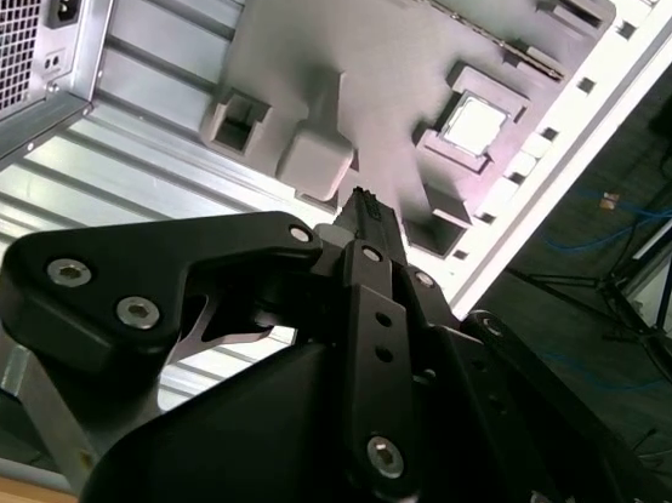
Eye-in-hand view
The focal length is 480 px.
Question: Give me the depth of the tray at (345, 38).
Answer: 31.9 cm

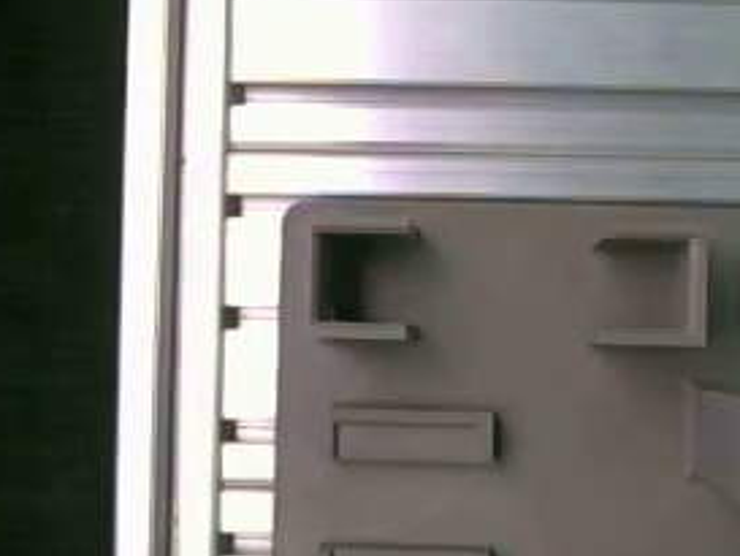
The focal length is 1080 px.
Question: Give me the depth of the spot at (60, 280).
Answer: 128.0 cm

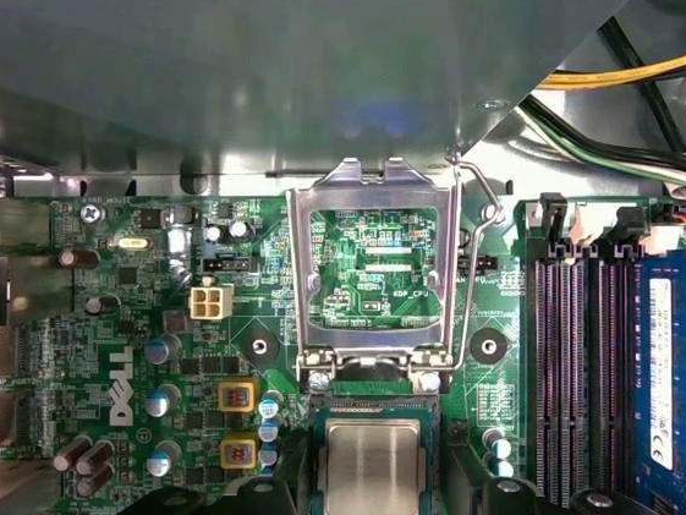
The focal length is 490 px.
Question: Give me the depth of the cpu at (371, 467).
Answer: 15.1 cm

